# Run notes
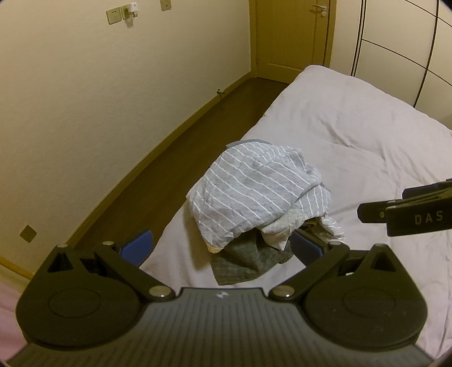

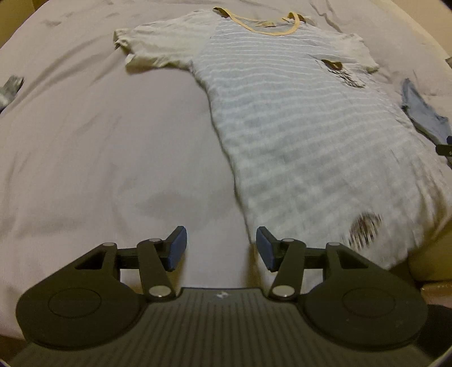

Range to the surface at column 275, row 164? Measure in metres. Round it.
0.22 metres or so.
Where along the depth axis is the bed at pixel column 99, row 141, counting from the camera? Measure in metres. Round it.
0.21 metres.
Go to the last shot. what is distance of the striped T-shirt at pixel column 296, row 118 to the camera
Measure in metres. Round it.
About 0.25 metres.
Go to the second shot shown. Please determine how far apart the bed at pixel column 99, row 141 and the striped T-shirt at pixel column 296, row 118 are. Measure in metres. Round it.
I'd say 0.24 metres.
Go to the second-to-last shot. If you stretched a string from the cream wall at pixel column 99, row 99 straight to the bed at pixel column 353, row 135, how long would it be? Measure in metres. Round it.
About 1.07 metres, straight-line.
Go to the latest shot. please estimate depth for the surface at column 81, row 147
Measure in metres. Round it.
0.20 metres.
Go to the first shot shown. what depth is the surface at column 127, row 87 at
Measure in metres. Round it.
About 0.89 metres.
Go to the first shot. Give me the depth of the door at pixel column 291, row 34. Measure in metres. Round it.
The depth is 1.38 metres.
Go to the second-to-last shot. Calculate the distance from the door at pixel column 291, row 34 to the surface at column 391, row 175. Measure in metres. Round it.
Approximately 1.52 metres.
